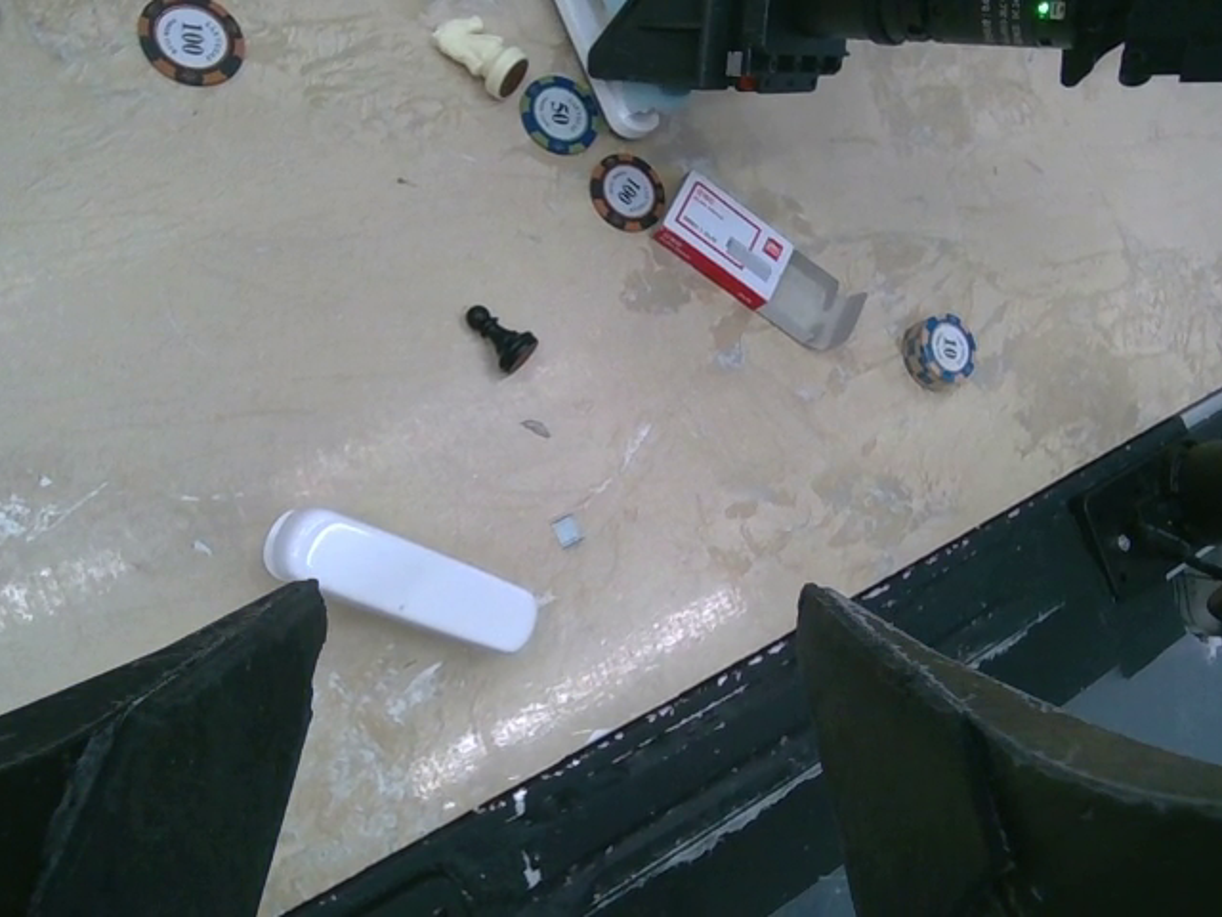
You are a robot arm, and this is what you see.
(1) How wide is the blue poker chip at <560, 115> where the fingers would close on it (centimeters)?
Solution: 3.9 cm
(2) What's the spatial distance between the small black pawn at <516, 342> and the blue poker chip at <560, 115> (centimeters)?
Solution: 12.3 cm
